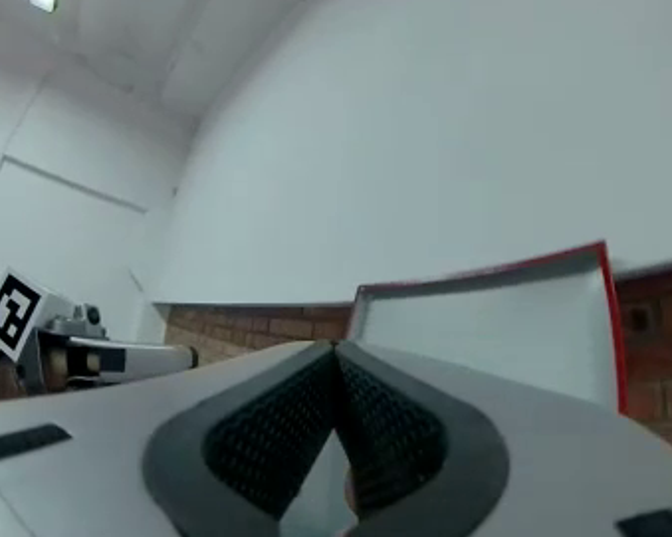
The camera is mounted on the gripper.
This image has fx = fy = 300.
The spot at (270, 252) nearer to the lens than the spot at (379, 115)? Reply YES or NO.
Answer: NO
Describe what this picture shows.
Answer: A close-up view from a gripper with dark textured fingers shows a white tray-like object with a red rim, a brown brick-patterned surface, pale walls, and a device with a black and white marker at the left.
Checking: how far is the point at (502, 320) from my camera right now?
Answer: 351 millimetres
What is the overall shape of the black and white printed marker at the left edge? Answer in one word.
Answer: Square
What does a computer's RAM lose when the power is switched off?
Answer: Its stored data
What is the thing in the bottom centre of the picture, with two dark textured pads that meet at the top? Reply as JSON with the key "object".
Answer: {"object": "robot gripper"}
